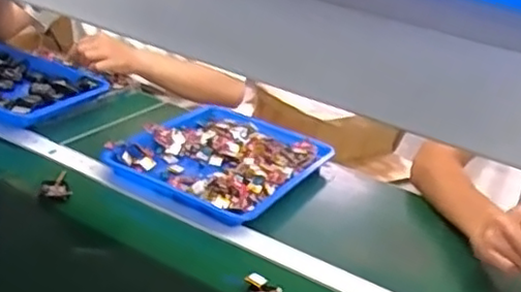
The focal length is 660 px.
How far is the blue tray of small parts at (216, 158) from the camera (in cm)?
99.7
